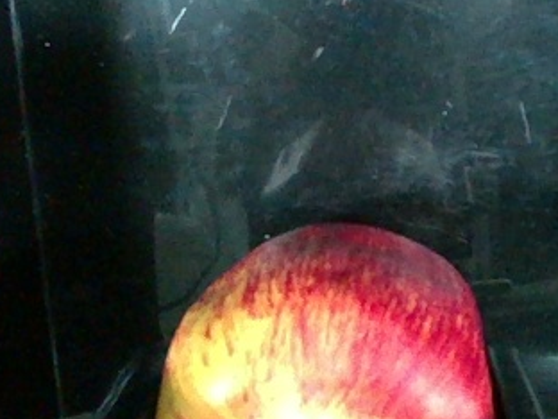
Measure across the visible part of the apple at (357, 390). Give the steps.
Real size ≈ 6.1 cm
Edges: (160, 390), (492, 390)
Apparent size = 492 - 160 = 332 px
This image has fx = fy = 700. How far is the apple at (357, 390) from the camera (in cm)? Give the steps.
Depth = focal length × real size / apparent size = 700 × 6.1 / 332 = 12.9 cm
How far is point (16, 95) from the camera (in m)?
0.18
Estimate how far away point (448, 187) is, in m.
0.18
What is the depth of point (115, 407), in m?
0.13
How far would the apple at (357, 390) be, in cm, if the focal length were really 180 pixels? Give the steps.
Depth = focal length × real size / apparent size = 180 × 6.1 / 332 = 3.3 cm
